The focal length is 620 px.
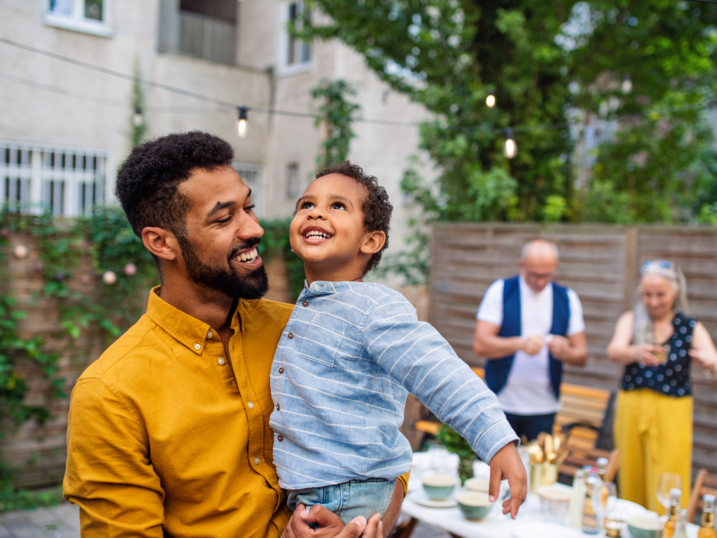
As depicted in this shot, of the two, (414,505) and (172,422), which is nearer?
(172,422)

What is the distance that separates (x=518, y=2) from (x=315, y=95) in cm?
271

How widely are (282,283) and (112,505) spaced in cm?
510

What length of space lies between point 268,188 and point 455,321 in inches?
244

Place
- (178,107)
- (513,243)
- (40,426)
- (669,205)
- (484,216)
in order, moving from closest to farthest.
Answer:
(40,426) → (513,243) → (484,216) → (669,205) → (178,107)

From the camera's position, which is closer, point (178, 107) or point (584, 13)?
point (584, 13)

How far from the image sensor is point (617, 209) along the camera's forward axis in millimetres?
7332

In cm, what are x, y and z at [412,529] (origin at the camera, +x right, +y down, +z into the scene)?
(29, 141, 336)

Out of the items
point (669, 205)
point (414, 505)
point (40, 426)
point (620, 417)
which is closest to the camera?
point (414, 505)

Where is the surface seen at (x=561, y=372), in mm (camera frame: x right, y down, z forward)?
(1301, 664, 3952)

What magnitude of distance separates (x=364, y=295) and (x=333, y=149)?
23.3 feet

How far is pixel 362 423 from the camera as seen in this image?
1574 millimetres

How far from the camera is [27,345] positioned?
4746 millimetres

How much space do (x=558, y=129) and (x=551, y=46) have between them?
946 mm

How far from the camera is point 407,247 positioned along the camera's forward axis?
10.5 m

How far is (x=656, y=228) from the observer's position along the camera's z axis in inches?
195

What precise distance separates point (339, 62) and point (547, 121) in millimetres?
4185

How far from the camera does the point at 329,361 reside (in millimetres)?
1582

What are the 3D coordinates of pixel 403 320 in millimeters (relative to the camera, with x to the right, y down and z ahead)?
(112, 127, 1534)

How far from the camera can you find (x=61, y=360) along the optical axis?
504 centimetres

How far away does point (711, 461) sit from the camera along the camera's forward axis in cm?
458

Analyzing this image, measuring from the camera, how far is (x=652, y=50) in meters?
7.15
